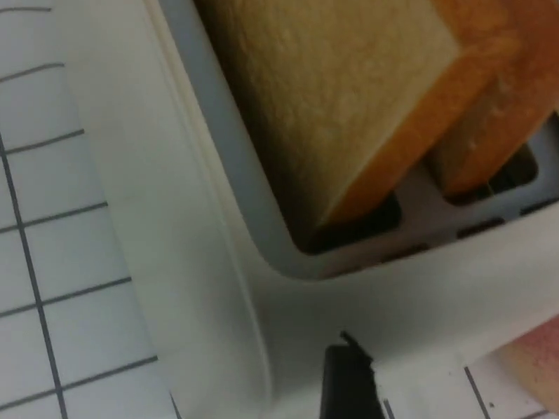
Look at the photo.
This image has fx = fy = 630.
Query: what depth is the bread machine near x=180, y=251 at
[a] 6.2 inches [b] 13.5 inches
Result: a
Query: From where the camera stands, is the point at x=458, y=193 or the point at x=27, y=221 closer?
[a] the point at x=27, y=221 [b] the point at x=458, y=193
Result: b
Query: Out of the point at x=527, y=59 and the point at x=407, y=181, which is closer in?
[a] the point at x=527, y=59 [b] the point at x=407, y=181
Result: a
